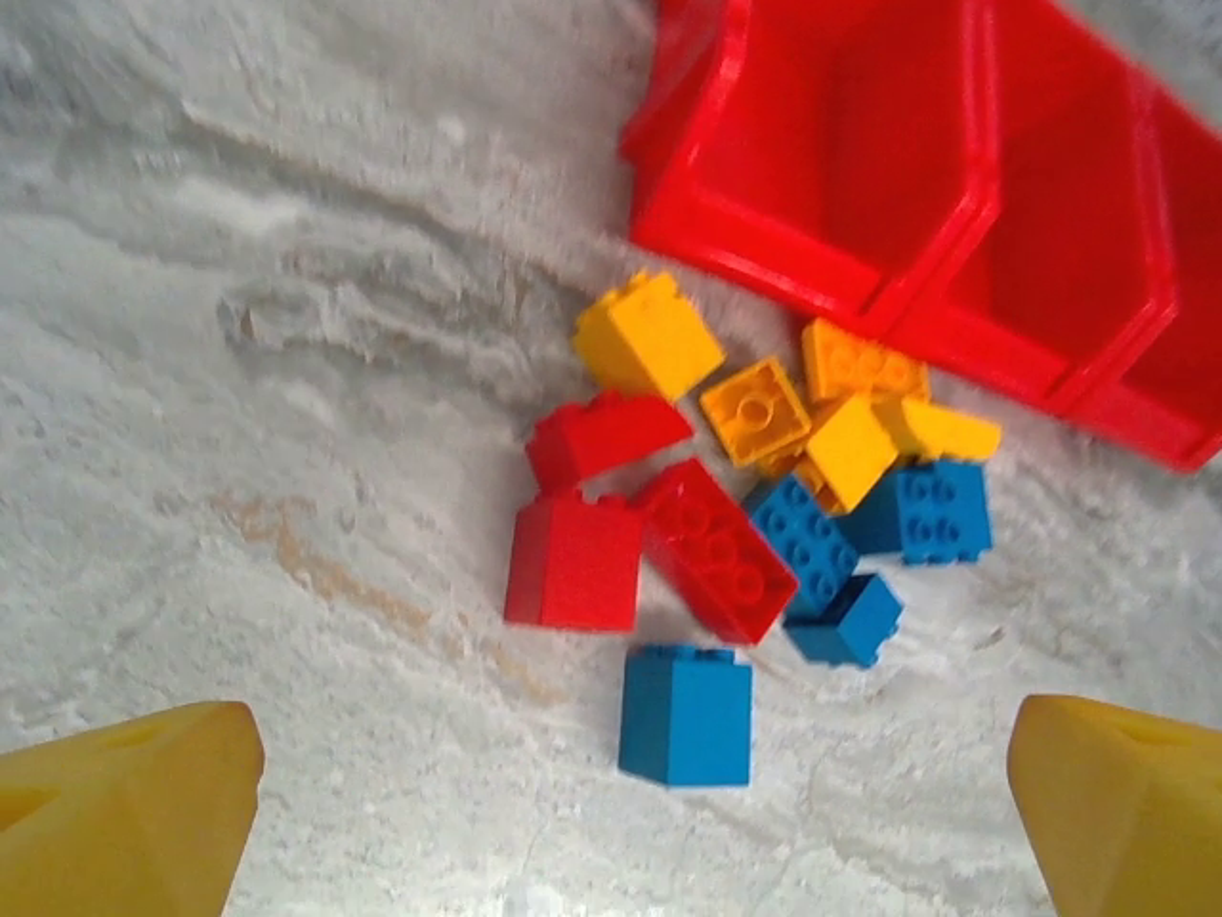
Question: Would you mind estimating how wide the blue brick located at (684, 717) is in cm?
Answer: 4.3cm.

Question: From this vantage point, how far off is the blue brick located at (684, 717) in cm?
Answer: 23.4cm.

